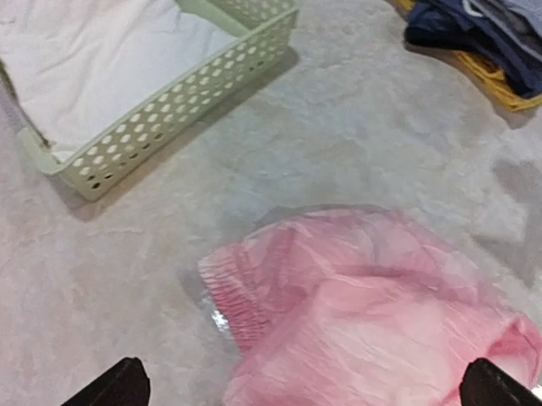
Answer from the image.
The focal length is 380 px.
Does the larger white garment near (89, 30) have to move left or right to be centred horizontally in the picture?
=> Right
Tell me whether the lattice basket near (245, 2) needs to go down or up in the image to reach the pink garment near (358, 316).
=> Down
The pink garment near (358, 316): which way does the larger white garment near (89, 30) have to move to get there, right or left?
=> Right
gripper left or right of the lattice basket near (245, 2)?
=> Right
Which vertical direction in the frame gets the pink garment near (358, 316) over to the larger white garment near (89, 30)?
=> Up
